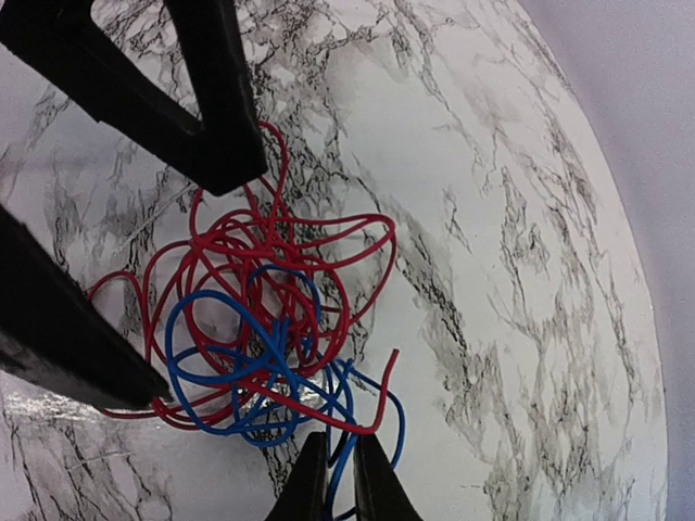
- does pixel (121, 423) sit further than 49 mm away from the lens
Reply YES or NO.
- YES
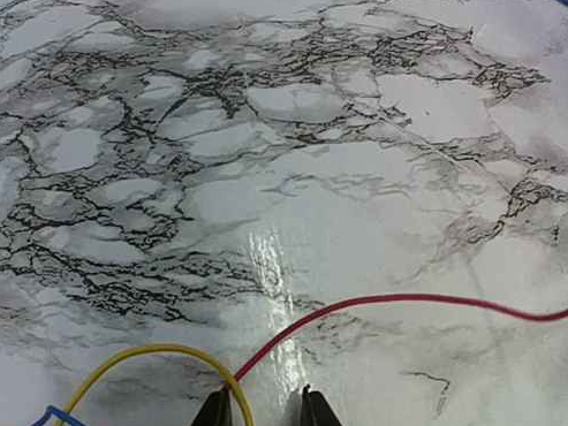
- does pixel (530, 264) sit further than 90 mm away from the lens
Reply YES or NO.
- YES
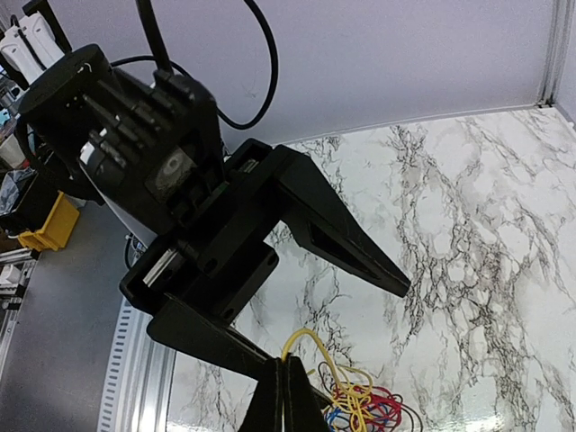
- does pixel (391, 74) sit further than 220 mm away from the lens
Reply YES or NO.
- YES
